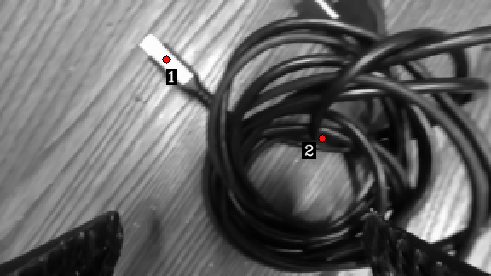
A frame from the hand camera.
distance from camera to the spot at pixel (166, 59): 12.1 centimetres
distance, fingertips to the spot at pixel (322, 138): 5.5 centimetres
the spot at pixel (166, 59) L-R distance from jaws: 3.8 centimetres left
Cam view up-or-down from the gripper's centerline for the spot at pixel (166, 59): Up
